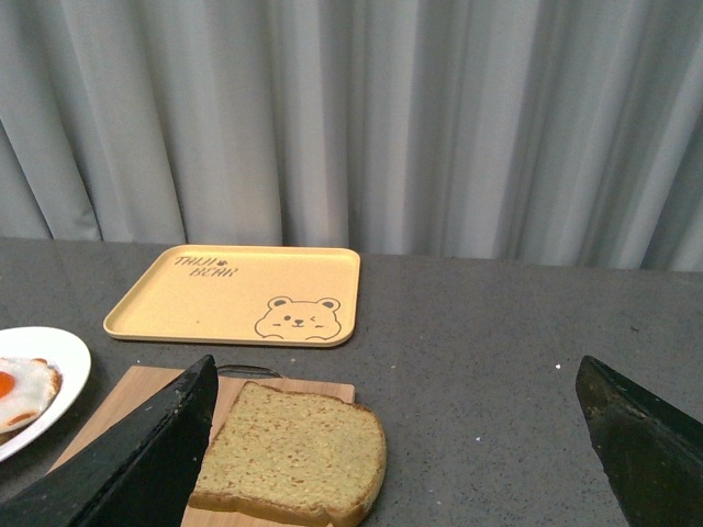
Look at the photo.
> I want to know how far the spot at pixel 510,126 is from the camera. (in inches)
23.9 inches
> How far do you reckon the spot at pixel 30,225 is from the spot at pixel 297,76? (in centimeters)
53.6 centimeters
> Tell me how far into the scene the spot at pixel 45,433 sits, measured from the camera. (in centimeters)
41.1 centimeters
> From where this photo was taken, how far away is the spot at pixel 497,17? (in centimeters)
55.3 centimeters
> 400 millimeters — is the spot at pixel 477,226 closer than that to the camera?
no
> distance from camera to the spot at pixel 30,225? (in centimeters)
74.6 centimeters
